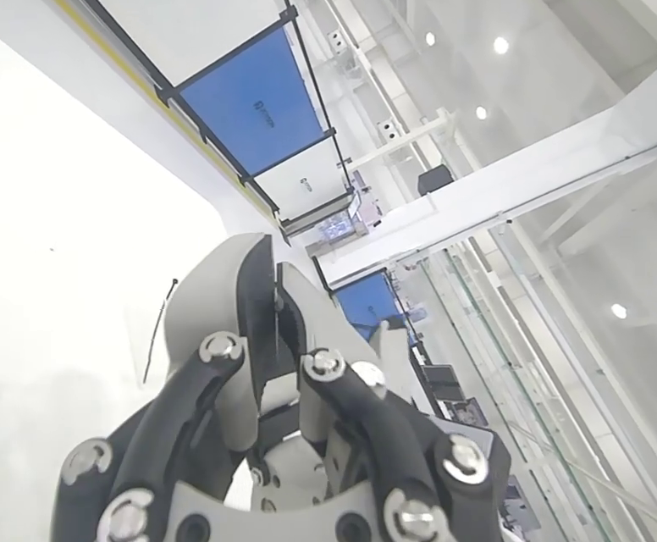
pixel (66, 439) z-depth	22 cm
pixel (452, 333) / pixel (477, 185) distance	264 cm
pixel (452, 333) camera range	499 cm
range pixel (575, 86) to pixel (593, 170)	94 cm
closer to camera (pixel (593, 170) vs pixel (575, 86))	Pixel (593, 170)
